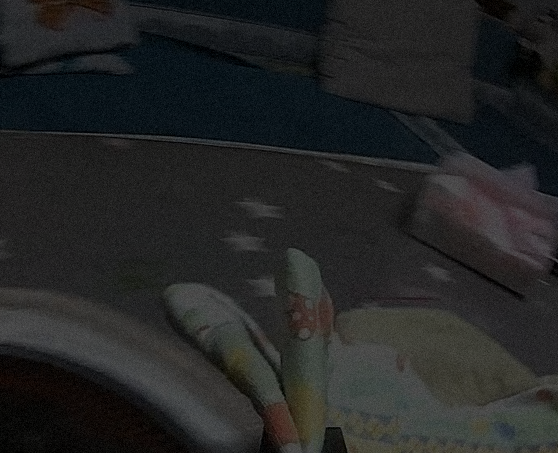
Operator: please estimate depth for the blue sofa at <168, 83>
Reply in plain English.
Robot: Depth: 148 cm.
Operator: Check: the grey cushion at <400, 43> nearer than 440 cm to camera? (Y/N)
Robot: Y.
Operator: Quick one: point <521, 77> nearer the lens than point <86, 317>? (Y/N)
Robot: N.
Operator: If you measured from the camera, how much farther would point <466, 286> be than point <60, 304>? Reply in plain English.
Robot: By about 16 cm.
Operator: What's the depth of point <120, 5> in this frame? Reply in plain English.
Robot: Looks like 143 cm.
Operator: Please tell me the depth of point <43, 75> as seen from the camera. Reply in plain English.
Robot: About 131 cm.
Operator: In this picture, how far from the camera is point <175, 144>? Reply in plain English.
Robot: Close to 51 cm.
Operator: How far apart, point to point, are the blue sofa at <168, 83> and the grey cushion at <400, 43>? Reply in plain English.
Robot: Just about 84 cm.
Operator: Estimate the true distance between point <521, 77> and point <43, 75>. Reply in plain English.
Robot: ~183 cm
